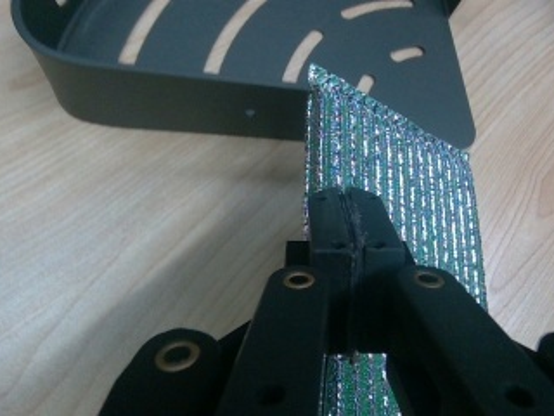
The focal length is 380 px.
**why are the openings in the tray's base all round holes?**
They aren't round, they're elongated slots.

**What is the distance between the camera and the spot at <32, 73> in cm?**
18.0

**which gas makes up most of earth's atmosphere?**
Nitrogen, about 78%.

**Q: distance between the dark fan-shaped slotted tray near <232, 52> and the spot at <534, 174> in cm?**
18.7

**Which is nearer in depth, the spot at <534, 174> or the spot at <504, 26>?**
spot at <534, 174>

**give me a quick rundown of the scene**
A black gripper is holding a flat, shiny item with green and silver stripes. Behind it is a dark gray tray with a raised rim and slots in its base, all over a pale wood-grain surface.

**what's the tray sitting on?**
The tray is sitting on a light wood-grain surface.

